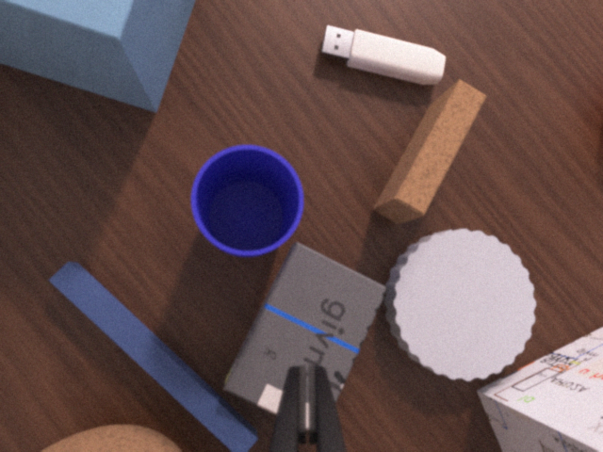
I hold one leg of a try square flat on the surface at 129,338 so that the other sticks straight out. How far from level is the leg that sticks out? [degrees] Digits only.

90

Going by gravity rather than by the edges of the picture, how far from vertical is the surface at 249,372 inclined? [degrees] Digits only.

90

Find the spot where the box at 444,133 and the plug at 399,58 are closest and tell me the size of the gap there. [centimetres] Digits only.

1

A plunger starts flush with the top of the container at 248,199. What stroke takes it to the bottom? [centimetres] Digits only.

4

